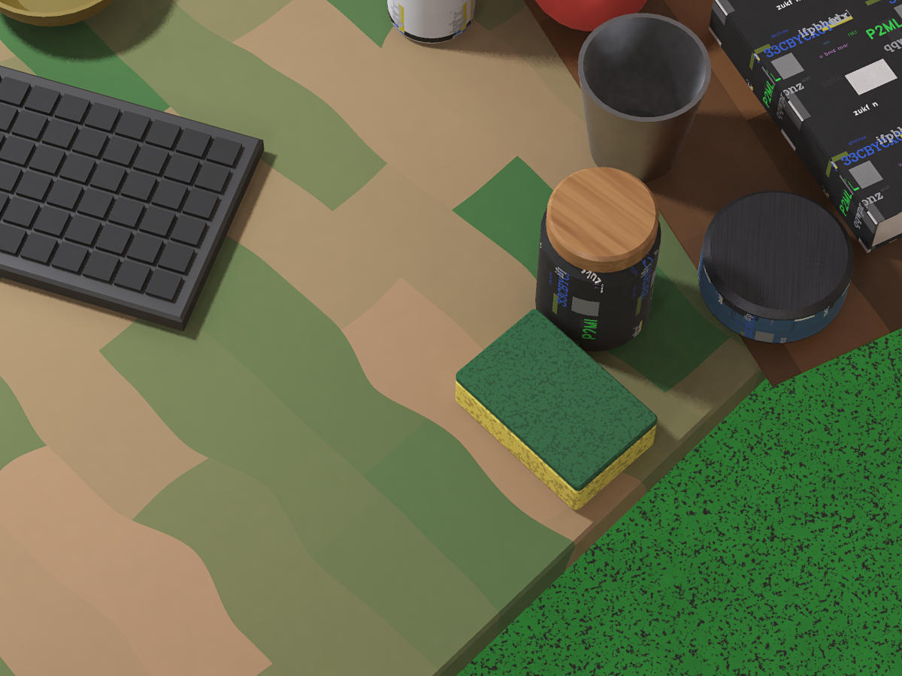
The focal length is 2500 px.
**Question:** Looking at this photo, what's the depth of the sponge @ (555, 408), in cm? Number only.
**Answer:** 135

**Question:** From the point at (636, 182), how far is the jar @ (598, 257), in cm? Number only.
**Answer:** 5

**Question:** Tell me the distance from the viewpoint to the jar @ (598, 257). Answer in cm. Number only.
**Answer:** 132

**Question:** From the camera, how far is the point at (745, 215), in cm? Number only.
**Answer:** 141

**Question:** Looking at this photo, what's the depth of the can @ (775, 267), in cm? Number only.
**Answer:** 139

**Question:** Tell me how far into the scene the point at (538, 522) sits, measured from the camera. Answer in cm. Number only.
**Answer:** 135

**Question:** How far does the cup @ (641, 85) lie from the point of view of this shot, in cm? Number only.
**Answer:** 146

